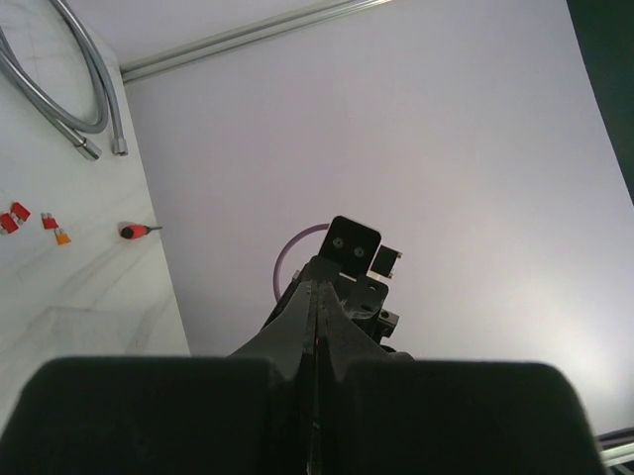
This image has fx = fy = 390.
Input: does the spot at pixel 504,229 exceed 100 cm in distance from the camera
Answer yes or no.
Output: no
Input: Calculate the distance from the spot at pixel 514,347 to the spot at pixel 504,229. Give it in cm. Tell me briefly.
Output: distance from the spot at pixel 514,347 to the spot at pixel 504,229 is roughly 24.4 cm
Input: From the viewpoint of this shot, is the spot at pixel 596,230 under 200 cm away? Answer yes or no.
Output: yes
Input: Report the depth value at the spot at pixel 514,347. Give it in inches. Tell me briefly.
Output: Relative to the camera, the spot at pixel 514,347 sits at a depth of 30.9 in.
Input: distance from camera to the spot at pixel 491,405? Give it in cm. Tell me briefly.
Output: Relative to the camera, the spot at pixel 491,405 sits at a depth of 3.1 cm.
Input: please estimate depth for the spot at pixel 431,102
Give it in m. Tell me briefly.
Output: The spot at pixel 431,102 has a depth from the camera of 0.800 m.
